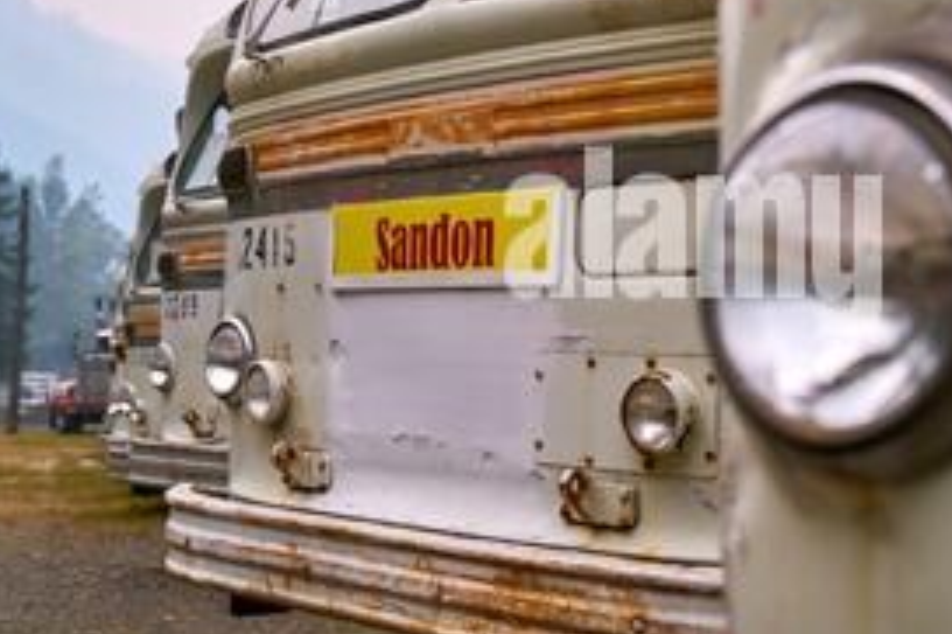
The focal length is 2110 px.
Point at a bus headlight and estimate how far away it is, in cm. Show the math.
Position in the image: (894, 264)
Edge pixels: (848, 474), (915, 64)
Span in the image = √((915 − 848)² + (474 − 64)²) = 415 px
Physical span ≈ 20.2 cm
Distance = focal length × physical span ÷ span in the image = 2110 × 20.2 ÷ 415 = 102.7 cm
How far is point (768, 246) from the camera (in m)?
1.07
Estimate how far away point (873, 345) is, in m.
1.02
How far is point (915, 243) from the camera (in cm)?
101.7
